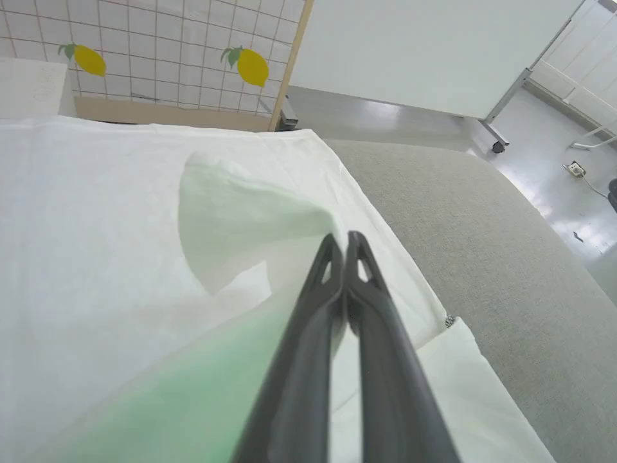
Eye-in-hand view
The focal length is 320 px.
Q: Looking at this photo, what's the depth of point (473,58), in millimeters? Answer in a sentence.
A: The depth of point (473,58) is 1194 millimeters.
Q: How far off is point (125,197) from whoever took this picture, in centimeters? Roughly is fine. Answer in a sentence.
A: From the viewpoint of this photo, point (125,197) is 25 centimeters away.
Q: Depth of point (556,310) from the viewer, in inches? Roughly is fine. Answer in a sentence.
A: The range from the camera to point (556,310) is 13 inches.
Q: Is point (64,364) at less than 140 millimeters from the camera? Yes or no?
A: no
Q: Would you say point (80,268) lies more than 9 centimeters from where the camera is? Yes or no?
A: yes
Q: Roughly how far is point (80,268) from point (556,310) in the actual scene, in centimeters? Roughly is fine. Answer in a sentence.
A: From point (80,268) to point (556,310) it is 45 centimeters.
